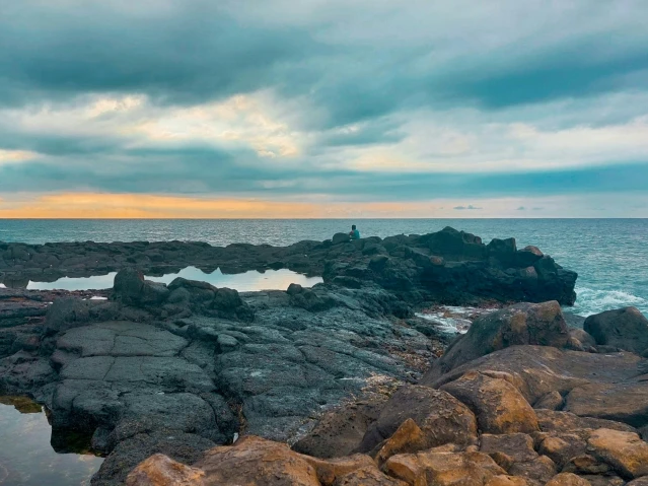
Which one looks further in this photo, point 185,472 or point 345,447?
point 345,447

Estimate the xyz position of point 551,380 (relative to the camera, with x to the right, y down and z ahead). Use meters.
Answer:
(4.58, 2.79, 10.28)

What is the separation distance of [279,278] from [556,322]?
90.8 ft

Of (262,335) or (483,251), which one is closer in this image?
(262,335)

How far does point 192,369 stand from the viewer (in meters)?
13.9

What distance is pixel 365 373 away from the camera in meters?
14.2

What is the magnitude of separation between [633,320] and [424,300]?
1590 centimetres

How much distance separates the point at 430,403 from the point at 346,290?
18.9 meters

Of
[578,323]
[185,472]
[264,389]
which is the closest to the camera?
[185,472]

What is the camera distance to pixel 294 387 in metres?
12.7

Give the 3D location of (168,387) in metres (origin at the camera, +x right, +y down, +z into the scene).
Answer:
(-4.01, 3.72, 12.69)

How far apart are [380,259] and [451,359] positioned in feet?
65.5

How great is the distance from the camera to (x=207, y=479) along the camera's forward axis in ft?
18.0

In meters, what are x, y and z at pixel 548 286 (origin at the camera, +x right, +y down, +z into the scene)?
(15.51, 3.04, 35.27)

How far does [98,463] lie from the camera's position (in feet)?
32.8

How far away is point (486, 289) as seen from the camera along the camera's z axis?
34188 mm

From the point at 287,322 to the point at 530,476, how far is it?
1450 centimetres

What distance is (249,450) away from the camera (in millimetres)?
6019

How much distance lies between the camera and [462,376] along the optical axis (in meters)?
8.61

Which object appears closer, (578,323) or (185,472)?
(185,472)

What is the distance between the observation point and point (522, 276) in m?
34.8

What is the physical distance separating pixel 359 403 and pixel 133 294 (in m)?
12.7

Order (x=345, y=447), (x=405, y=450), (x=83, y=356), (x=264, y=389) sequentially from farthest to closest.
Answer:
(x=83, y=356) > (x=264, y=389) > (x=345, y=447) > (x=405, y=450)
